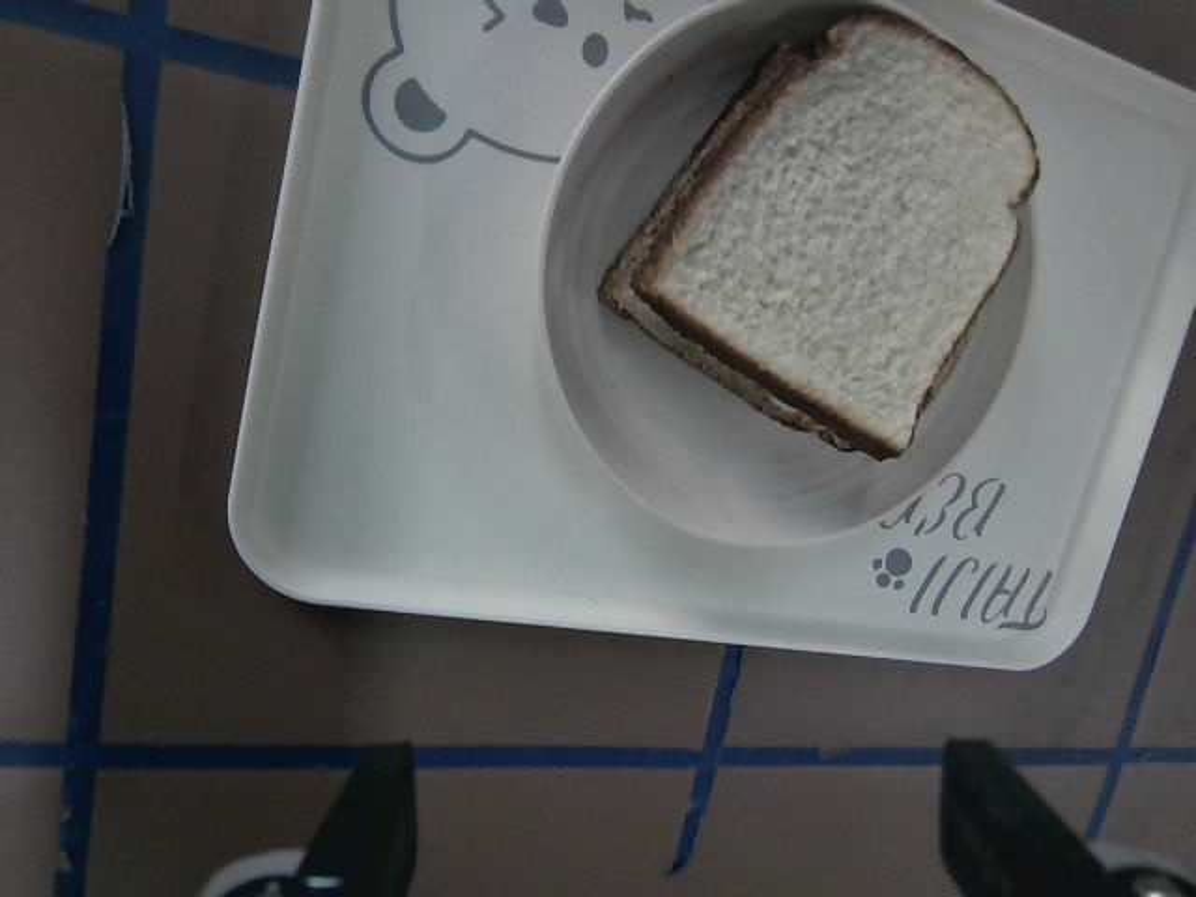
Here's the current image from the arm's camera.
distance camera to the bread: 28 cm.
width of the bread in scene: 11 cm.
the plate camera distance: 31 cm.
